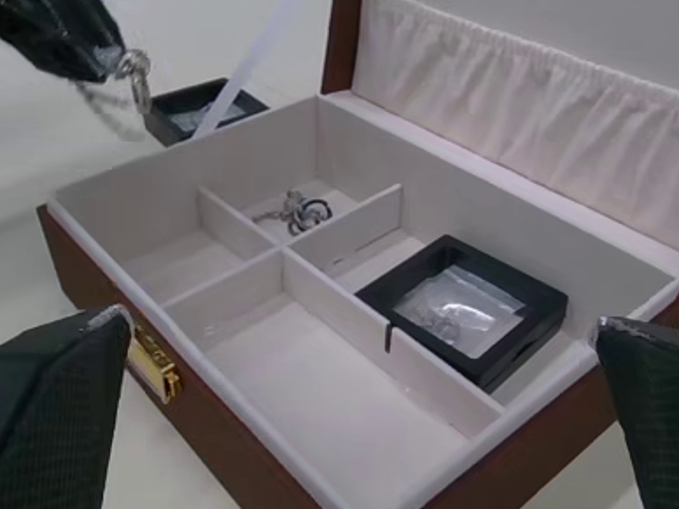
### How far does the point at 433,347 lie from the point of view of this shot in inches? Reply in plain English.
Depth: 11.0 in.

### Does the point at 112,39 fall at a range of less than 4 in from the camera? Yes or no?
No.

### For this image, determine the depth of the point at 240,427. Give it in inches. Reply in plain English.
8.3 in.

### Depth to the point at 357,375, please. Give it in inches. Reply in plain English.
It's roughly 11.3 in from the lens.

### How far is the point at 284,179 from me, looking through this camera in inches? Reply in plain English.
About 15.3 in.

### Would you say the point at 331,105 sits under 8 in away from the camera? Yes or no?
No.

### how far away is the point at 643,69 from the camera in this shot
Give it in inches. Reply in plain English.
Somewhere near 10.9 in.

